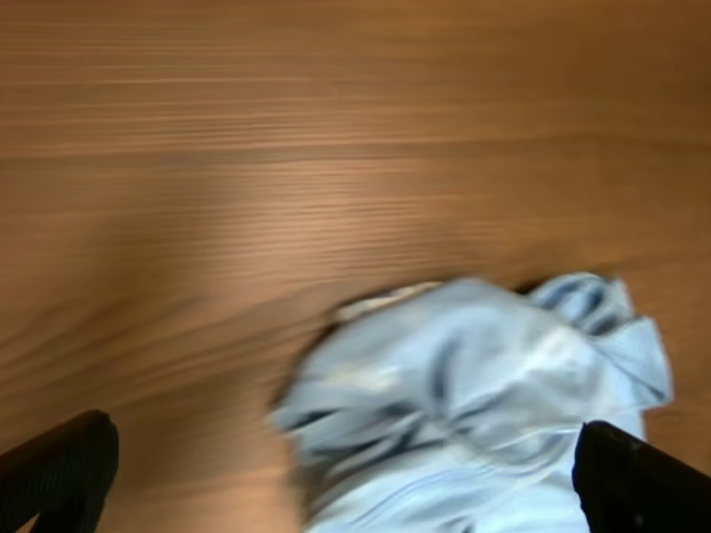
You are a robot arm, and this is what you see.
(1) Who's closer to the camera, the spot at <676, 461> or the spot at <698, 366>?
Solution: The spot at <676, 461>
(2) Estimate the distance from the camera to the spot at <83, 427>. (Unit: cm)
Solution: 8.4 centimeters
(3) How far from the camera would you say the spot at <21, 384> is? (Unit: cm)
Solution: 27.8 centimeters
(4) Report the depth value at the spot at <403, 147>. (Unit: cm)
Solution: 33.8 centimeters
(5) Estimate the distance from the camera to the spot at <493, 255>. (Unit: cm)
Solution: 35.7 centimeters
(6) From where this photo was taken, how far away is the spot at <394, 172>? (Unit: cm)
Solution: 33.7 centimeters
